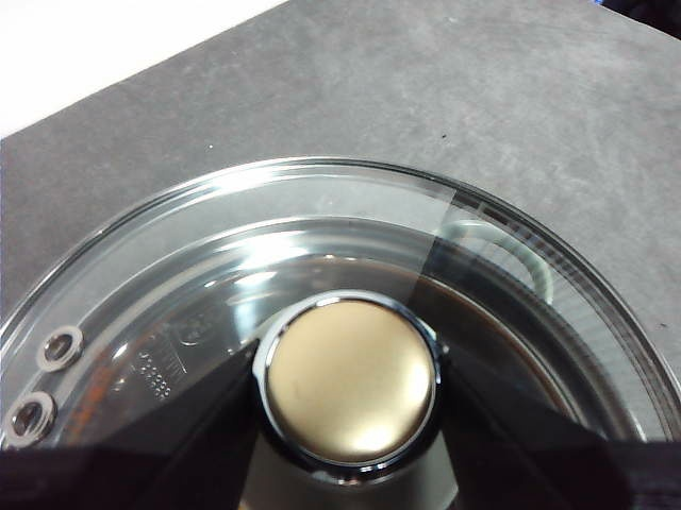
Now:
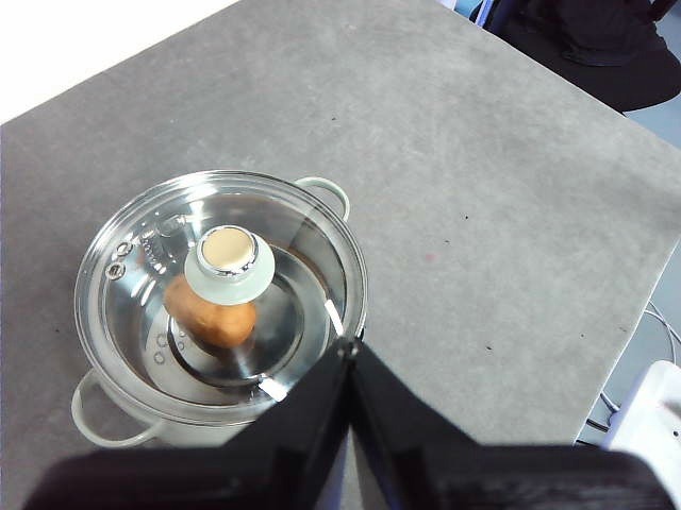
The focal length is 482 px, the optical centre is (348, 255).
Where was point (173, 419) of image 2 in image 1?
out of view
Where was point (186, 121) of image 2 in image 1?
[232, 146]
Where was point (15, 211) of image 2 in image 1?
out of view
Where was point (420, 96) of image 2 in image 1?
[565, 101]
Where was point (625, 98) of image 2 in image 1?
out of view
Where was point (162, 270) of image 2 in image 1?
hidden
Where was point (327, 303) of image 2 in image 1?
hidden
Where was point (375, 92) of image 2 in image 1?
[498, 99]
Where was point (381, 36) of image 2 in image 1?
[493, 29]
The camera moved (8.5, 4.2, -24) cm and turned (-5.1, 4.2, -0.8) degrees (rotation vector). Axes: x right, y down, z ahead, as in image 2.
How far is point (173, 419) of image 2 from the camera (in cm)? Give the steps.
In image 1: out of view, so can't triangulate
Depth by eye ≈ 36.5 cm
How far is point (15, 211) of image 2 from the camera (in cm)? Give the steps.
In image 1: out of view, so can't triangulate
Depth by eye ≈ 58.0 cm
